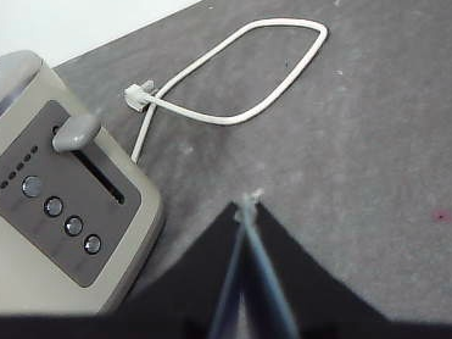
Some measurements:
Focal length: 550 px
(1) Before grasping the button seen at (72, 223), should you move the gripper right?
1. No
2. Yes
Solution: 1.
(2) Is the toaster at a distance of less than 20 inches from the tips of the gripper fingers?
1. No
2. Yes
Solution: 2.
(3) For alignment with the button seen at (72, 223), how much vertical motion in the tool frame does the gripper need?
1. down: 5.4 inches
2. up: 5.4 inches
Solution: 1.
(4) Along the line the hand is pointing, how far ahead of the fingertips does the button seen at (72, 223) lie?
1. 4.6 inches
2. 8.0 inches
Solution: 2.
